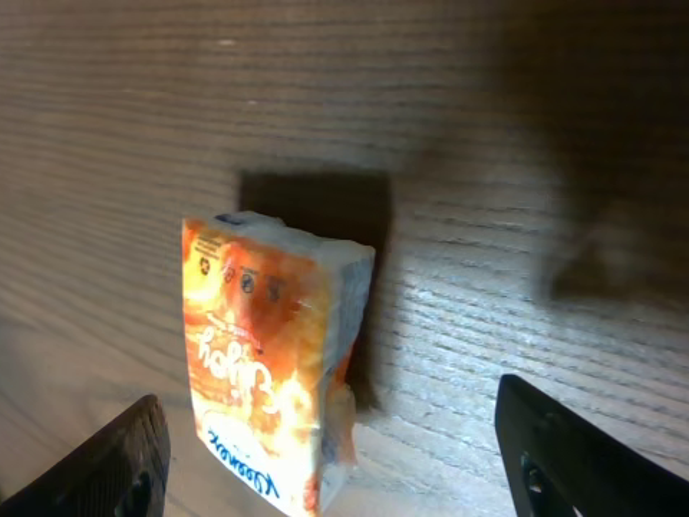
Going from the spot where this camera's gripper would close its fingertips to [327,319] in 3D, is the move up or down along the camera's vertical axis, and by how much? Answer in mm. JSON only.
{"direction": "up", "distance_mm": 21}

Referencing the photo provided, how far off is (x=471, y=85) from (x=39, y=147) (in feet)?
0.545

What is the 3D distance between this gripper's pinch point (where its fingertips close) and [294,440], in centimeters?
1.9

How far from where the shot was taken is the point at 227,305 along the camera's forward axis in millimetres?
112

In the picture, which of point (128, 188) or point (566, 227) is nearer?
point (566, 227)

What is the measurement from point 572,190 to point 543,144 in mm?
12

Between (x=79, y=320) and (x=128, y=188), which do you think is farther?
(x=79, y=320)

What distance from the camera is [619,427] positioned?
114 millimetres

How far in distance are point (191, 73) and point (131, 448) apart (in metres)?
0.106

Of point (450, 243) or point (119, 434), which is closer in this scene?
point (119, 434)

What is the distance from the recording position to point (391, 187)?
12.0 cm

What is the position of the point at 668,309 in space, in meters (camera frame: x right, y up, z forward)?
(0.069, -0.011, 0.102)

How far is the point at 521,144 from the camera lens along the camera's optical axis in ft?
0.342

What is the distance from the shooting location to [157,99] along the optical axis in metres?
0.144

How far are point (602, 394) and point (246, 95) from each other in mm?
120

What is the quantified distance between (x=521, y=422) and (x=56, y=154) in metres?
0.183

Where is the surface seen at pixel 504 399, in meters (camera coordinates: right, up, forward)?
(0.031, -0.028, 0.093)

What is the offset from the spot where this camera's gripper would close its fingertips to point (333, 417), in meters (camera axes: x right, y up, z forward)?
(0.003, -0.007, 0.028)

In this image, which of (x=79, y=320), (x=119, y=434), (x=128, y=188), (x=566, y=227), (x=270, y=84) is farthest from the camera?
(x=79, y=320)

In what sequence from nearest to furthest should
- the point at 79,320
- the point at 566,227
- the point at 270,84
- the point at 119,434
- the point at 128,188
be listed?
1. the point at 119,434
2. the point at 566,227
3. the point at 270,84
4. the point at 128,188
5. the point at 79,320

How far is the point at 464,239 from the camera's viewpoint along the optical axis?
116 mm

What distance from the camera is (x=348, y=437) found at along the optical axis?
0.136m

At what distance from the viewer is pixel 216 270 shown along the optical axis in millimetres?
113

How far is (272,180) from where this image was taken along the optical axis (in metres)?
0.135

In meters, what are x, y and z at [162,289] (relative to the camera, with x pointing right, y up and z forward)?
(-0.068, -0.012, 0.171)

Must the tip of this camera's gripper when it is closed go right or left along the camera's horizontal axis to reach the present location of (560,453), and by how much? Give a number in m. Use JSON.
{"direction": "right", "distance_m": 0.038}
